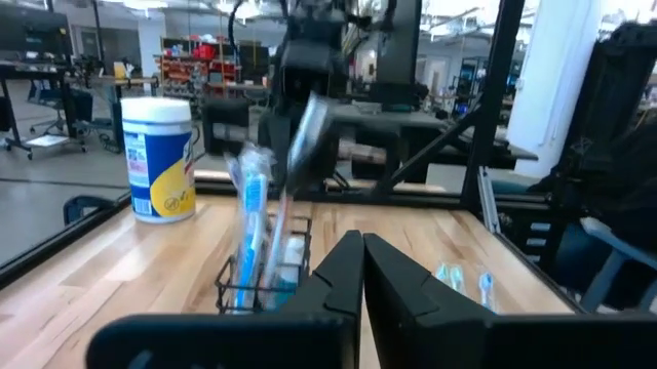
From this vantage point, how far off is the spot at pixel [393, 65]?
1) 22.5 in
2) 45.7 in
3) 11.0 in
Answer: 2)
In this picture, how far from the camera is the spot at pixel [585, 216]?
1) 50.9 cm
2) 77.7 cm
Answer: 2)
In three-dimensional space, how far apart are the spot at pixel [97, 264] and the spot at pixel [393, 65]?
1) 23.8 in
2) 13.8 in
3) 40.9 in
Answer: 3)
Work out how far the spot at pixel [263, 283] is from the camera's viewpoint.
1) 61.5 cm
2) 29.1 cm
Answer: 2)
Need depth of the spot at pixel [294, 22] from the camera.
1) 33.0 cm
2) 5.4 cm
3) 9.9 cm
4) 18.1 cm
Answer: 1)
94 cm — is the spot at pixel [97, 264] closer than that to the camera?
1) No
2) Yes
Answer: 2)
